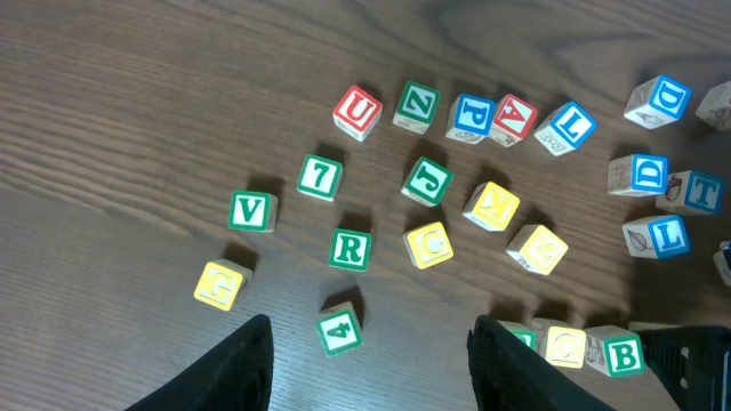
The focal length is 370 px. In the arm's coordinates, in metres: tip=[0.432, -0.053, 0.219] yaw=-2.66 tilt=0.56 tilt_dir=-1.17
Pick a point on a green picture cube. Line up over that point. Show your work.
Green picture cube: pixel (430, 177)
Going straight down, the gripper lands at: (351, 270)
Error right in the image ≈ 0.060 m
Error up in the image ≈ 0.076 m
Image right, in the arm's axes = (cos(yaw), sin(yaw)) = (cos(-2.66), sin(-2.66)) = (-0.886, -0.463)
Image up, in the arm's axes = (-sin(yaw), cos(yaw)) = (0.463, -0.886)
Move = error right * image right + error up * image up = 0.060 * (-0.886, -0.463) + 0.076 * (0.463, -0.886) = (-0.018, -0.095) m
Goal = tip + move = (0.432, -0.053) + (-0.018, -0.095) = (0.414, -0.148) m
Distance to move = sqrt((-0.018)^2 + (-0.095)^2) = 0.097 m
Lined up before the move (within 0.02 m)? 0.097 >= 0.02, so no
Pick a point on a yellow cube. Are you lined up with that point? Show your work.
Yellow cube: pixel (427, 241)
Going straight down, the gripper lands at: (351, 270)
Error right in the image ≈ 0.059 m
Error up in the image ≈ 0.026 m
Image right, in the arm's axes = (cos(yaw), sin(yaw)) = (cos(-2.66), sin(-2.66)) = (-0.886, -0.463)
Image up, in the arm's axes = (-sin(yaw), cos(yaw)) = (0.463, -0.886)
Move = error right * image right + error up * image up = 0.059 * (-0.886, -0.463) + 0.026 * (0.463, -0.886) = (-0.040, -0.050) m
Goal = tip + move = (0.432, -0.053) + (-0.040, -0.050) = (0.392, -0.103) m
Distance to move = sqrt((-0.040)^2 + (-0.050)^2) = 0.064 m
Lined up (within 0.02 m)? 0.064 >= 0.02, so no
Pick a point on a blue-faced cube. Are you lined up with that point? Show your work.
Blue-faced cube: pixel (660, 96)
Going straight down, the gripper lands at: (351, 270)
Error right in the image ≈ 0.254 m
Error up in the image ≈ 0.148 m
Image right, in the arm's axes = (cos(yaw), sin(yaw)) = (cos(-2.66), sin(-2.66)) = (-0.886, -0.463)
Image up, in the arm's axes = (-sin(yaw), cos(yaw)) = (0.463, -0.886)
Move = error right * image right + error up * image up = 0.254 * (-0.886, -0.463) + 0.148 * (0.463, -0.886) = (-0.157, -0.249) m
Goal = tip + move = (0.432, -0.053) + (-0.157, -0.249) = (0.275, -0.302) m
Distance to move = sqrt((-0.157)^2 + (-0.249)^2) = 0.294 m
Lined up (within 0.02 m)? 0.294 >= 0.02, so no
